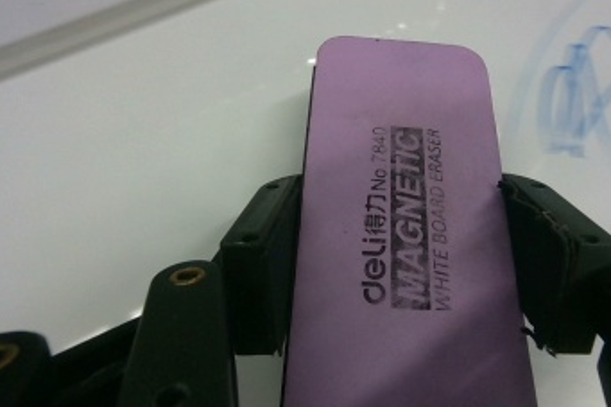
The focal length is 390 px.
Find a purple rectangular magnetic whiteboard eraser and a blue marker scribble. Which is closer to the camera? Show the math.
Purple rectangular magnetic whiteboard eraser: at (407, 339), depth ≈ 7.5 cm
Blue marker scribble: at (576, 99), depth ≈ 14.5 cm
Comparison: 7.5 < 14.5
Closer: purple rectangular magnetic whiteboard eraser
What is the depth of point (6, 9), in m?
0.18
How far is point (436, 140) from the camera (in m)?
0.09
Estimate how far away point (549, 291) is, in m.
0.07
